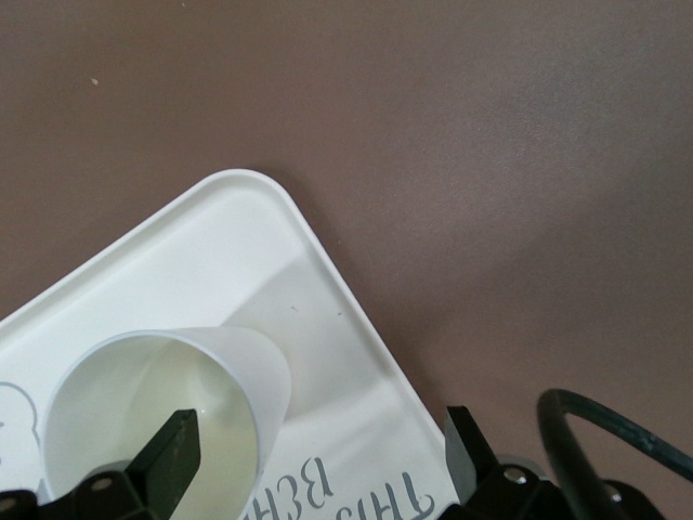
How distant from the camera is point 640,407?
19.9 centimetres

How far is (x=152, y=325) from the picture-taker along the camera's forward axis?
8.75 inches

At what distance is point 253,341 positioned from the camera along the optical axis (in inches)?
7.64

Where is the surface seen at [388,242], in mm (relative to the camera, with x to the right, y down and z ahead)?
(20, -10, 213)

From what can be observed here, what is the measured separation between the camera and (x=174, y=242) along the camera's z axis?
22.0cm

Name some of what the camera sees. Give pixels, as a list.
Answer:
- cup [162, 417]

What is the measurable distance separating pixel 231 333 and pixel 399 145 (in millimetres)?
123

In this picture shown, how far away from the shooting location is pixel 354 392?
0.693ft

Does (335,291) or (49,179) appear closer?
(335,291)

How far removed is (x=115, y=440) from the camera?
169 mm

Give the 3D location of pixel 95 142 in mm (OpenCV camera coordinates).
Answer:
(-140, -66, 230)

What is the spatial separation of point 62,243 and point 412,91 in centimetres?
20.7

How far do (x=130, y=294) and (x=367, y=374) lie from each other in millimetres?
133

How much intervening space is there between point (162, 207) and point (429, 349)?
159 millimetres

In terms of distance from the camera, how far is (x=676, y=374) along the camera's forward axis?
0.198 metres

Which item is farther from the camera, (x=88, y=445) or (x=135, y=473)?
(x=88, y=445)

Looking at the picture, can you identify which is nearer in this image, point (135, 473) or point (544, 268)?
point (135, 473)

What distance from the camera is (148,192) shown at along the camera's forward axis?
226 millimetres
